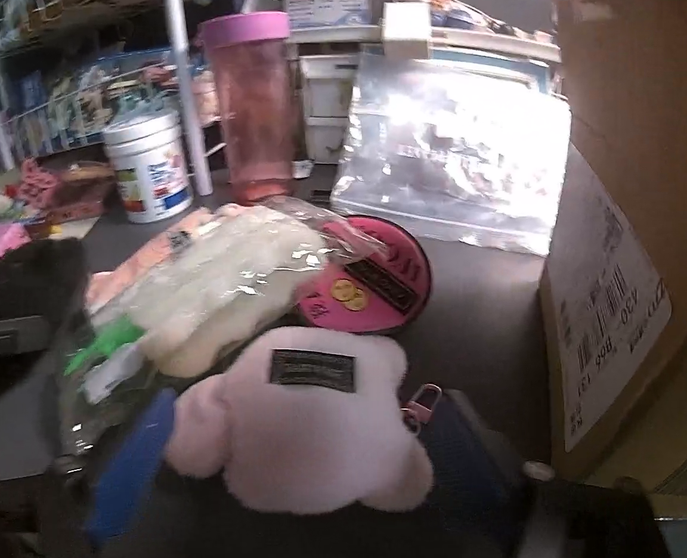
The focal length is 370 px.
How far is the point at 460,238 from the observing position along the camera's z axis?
264mm

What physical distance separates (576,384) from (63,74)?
0.59 meters

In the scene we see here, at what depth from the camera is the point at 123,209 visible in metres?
0.33

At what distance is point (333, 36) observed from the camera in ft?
1.05

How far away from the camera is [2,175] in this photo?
1.093 feet

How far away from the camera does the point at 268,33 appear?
0.22m

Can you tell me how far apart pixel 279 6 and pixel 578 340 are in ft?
1.48

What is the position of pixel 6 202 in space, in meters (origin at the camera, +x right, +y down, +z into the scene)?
(-0.404, -0.101, 0.299)

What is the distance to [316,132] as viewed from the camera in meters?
0.38

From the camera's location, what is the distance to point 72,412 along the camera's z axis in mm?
122

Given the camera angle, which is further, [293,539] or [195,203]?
[195,203]

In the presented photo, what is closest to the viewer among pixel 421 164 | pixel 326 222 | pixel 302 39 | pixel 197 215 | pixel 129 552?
pixel 129 552

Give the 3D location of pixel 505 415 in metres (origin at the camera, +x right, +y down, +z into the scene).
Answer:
(0.075, 0.060, 0.147)

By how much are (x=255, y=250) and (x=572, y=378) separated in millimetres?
140

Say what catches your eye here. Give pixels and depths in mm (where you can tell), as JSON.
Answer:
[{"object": "black plush", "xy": [25, 275], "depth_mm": 135}, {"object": "cardboard box", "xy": [646, 184]}, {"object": "zip bag", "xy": [450, 173], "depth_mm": 281}, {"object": "pale pink plush", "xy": [276, 452]}]

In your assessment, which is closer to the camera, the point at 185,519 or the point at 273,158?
the point at 185,519

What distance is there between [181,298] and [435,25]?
1.103 ft

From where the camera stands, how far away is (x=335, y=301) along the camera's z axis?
0.548ft
